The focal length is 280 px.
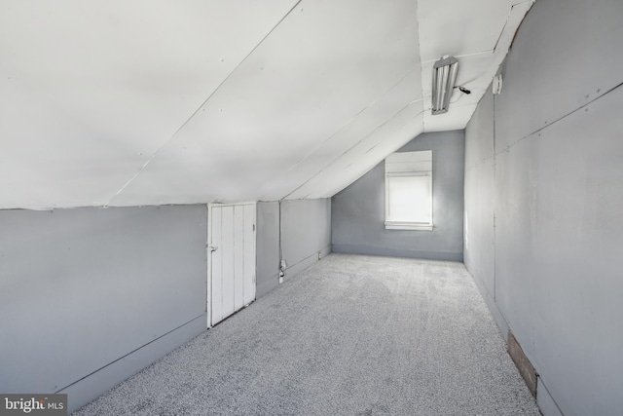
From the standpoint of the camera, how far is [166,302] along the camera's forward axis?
2.21m

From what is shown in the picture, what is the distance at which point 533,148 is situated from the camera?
5.79ft

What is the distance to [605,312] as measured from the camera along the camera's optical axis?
3.53 feet

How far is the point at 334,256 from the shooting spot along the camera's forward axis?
576cm

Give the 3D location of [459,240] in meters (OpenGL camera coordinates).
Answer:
(2.79, -0.60, -5.25)

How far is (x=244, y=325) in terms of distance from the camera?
2729 mm

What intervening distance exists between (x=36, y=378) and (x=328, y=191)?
4.30m

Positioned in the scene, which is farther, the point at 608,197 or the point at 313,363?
the point at 313,363

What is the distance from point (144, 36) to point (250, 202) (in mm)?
2453

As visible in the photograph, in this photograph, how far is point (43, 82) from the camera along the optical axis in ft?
2.95

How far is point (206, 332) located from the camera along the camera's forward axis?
2.58 m

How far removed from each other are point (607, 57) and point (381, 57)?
1.11m

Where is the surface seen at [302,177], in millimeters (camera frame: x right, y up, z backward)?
(-112, 366, -3391)

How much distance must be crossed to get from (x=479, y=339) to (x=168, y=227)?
2.79 m

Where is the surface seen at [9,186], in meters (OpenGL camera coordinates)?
(-1.32, 0.09, -1.22)

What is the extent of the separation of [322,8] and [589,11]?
1123 millimetres

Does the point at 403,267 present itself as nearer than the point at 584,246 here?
No

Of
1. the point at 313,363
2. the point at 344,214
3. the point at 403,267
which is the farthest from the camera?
the point at 344,214

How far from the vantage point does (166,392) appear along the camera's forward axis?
1783 millimetres

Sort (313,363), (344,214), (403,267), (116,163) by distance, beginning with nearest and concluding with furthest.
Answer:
1. (116,163)
2. (313,363)
3. (403,267)
4. (344,214)

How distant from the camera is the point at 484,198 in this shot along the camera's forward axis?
10.8ft

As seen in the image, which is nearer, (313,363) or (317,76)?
(317,76)

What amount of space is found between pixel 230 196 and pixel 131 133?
1.51 meters
